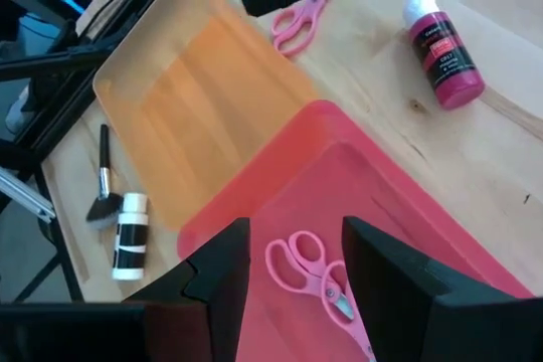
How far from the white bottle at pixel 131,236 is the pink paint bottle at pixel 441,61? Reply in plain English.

Straight-line distance, the pink paint bottle at pixel 441,61 to the white bottle at pixel 131,236: 0.354 m.

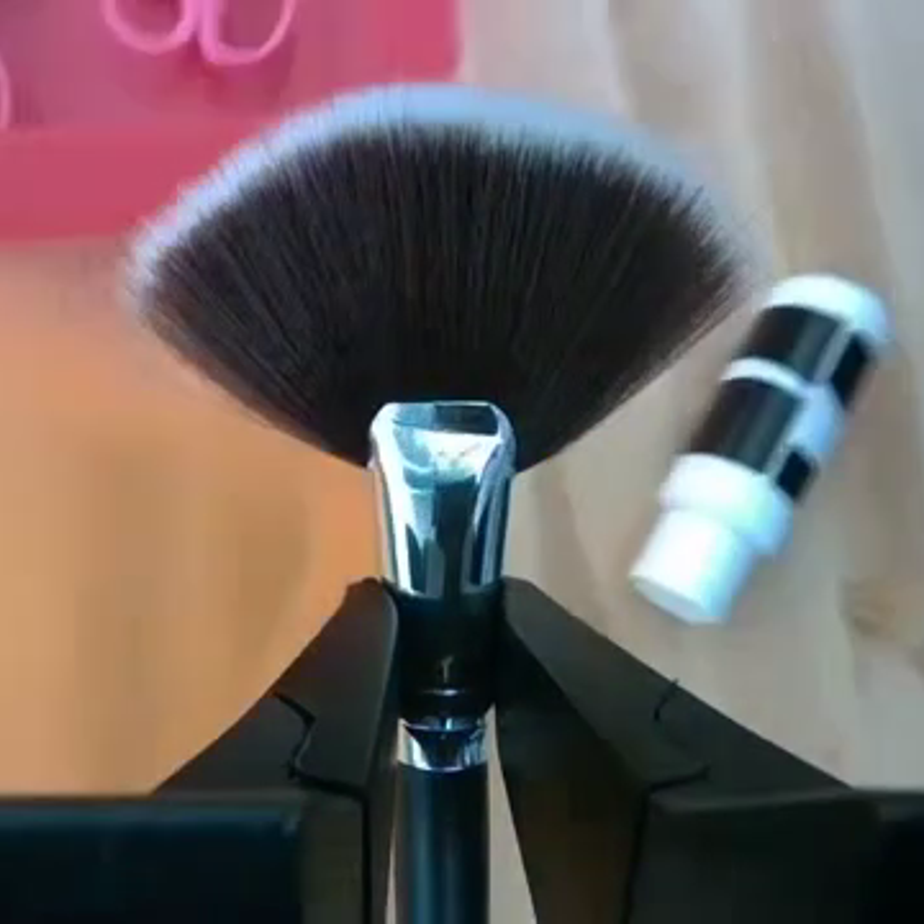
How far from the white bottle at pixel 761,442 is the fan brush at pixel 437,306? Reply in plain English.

Straight-line distance, the fan brush at pixel 437,306 to the white bottle at pixel 761,442: 0.152 m.

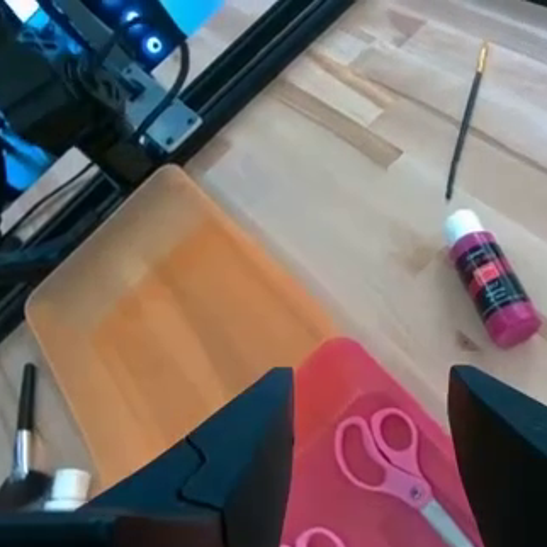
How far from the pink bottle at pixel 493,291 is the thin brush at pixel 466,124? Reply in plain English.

Straight-line distance, the thin brush at pixel 466,124 to the pink bottle at pixel 493,291: 0.181 m.

